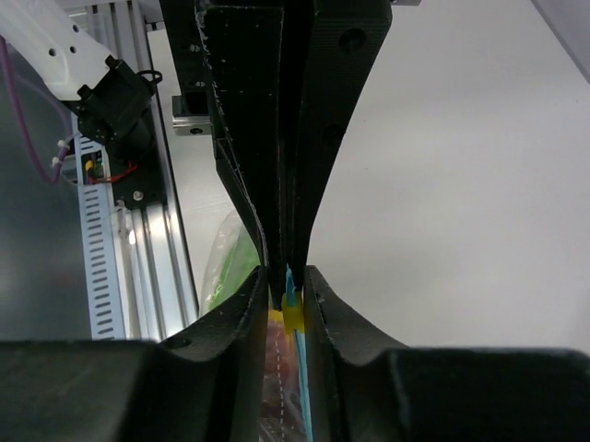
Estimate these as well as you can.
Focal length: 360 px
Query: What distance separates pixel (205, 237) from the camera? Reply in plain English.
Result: From where the picture was taken, pixel (205, 237) is about 0.492 metres away.
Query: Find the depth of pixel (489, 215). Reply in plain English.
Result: The distance between the camera and pixel (489, 215) comes out to 0.516 metres.
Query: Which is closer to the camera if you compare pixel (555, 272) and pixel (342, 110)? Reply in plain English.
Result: Between pixel (555, 272) and pixel (342, 110), the one closer to the camera is pixel (342, 110).
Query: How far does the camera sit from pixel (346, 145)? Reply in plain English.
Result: Pixel (346, 145) is at a depth of 0.550 metres.
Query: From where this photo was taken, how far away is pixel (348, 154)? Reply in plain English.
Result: The distance between the camera and pixel (348, 154) comes out to 0.544 metres.
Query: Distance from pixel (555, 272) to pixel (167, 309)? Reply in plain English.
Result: Pixel (167, 309) and pixel (555, 272) are 0.521 metres apart.
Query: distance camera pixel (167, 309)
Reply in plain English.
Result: From the lens, pixel (167, 309) is about 0.455 metres away.
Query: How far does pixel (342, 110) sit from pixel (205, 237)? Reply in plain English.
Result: The distance of pixel (205, 237) from pixel (342, 110) is about 0.403 metres.
